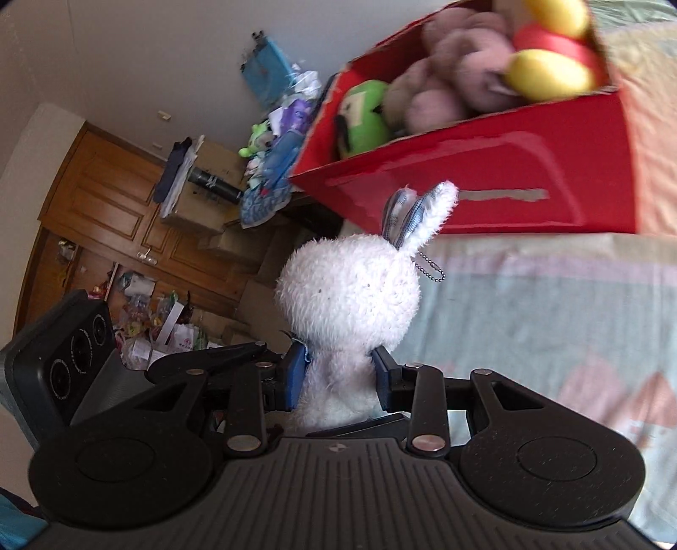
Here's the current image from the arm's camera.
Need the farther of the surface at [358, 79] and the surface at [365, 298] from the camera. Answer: The surface at [358, 79].
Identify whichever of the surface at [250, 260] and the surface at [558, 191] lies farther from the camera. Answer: The surface at [250, 260].
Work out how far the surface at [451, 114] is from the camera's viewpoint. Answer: 160 mm.
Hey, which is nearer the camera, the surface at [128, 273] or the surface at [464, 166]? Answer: The surface at [464, 166].
